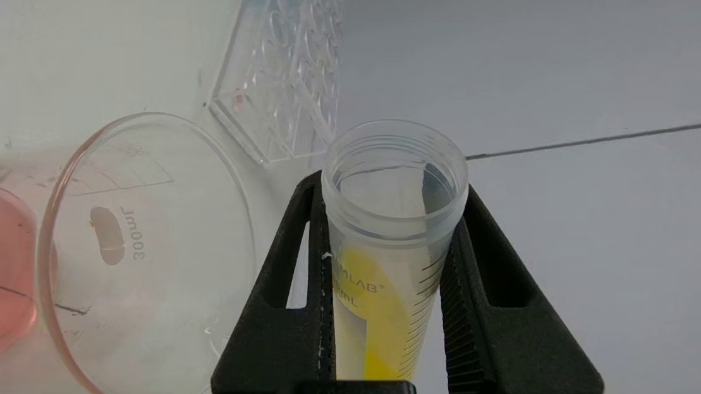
> Could you work out the distance between pixel 528,13 and pixel 504,168, in centimeters? Tell me briefly.
Between pixel 528,13 and pixel 504,168, the distance is 20.3 cm.
> How far away from the viewer does pixel 528,13 sit, in centimeters? Answer in a sentence.
From the look of it, pixel 528,13 is 46.4 cm from the camera.
> Quick one: depth of pixel 472,336, in centimeters? Tell me briefly.
The camera's distance to pixel 472,336 comes out to 7.6 cm.
> Which object lies further away from the lens, pixel 275,9 or pixel 461,260? Answer in a sentence.
Comparing pixel 461,260 and pixel 275,9, the more distant object is pixel 275,9.
> Is pixel 174,250 farther from the camera than pixel 504,168?
No
> Give me the range from the camera to pixel 121,248. In centimeters, please. Tell me briefly.
The range from the camera to pixel 121,248 is 22.0 cm.
> how far pixel 275,9 from pixel 472,336
In centimeters, please. Tell me briefly.
Pixel 275,9 and pixel 472,336 sit about 42.0 cm from each other.
